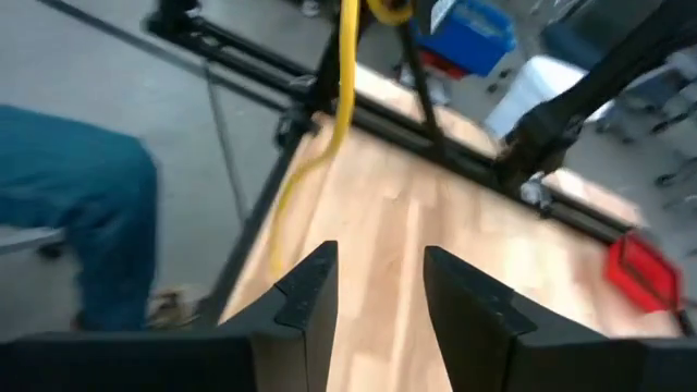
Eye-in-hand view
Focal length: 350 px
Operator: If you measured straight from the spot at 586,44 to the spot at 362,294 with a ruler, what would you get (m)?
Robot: Straight line: 2.903 m.
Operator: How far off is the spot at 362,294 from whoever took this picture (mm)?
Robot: Roughly 417 mm.
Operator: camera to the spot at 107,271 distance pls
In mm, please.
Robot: Its depth is about 589 mm.
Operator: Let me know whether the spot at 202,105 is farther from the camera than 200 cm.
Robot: nope
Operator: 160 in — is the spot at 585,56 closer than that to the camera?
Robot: yep
